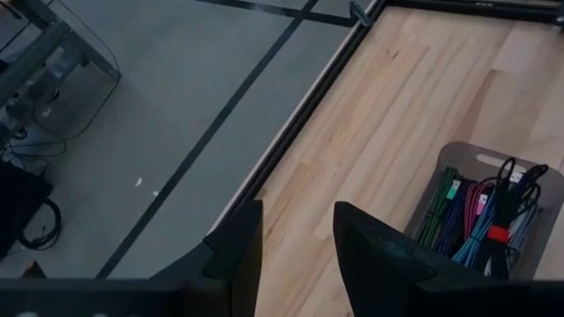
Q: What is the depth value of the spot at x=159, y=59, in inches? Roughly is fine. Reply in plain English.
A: From the viewpoint of this photo, the spot at x=159, y=59 is 102 in away.
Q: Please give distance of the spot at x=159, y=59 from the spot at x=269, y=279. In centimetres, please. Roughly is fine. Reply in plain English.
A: The distance of the spot at x=159, y=59 from the spot at x=269, y=279 is about 249 cm.
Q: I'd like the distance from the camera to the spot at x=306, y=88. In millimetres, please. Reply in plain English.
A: Along the camera's viewing axis, the spot at x=306, y=88 is 1908 mm out.
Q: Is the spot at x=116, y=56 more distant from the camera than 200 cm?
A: yes
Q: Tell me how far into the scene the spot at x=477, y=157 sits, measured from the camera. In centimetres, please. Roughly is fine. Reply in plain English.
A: In this image, the depth of the spot at x=477, y=157 is roughly 51 cm.
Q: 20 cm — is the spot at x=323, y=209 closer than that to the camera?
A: no
